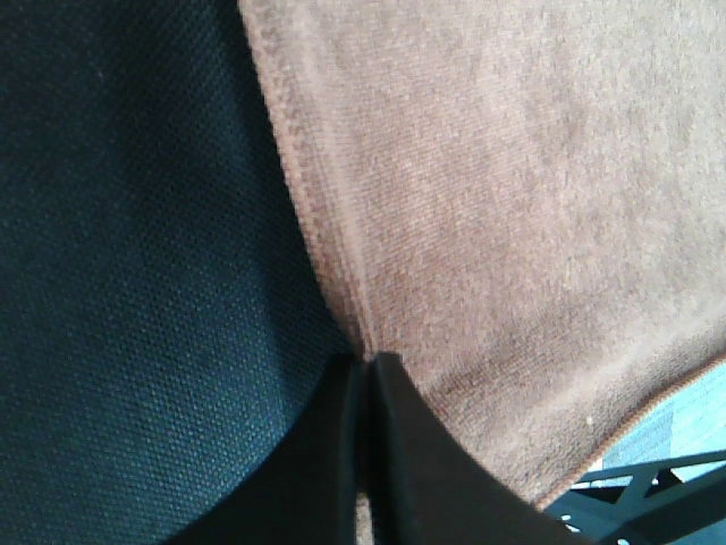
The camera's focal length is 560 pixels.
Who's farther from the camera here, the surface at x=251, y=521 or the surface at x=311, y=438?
The surface at x=311, y=438
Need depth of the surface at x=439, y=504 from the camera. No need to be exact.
67 mm
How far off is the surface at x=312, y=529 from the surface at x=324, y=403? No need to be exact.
33 mm
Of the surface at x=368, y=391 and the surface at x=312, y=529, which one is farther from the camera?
The surface at x=368, y=391
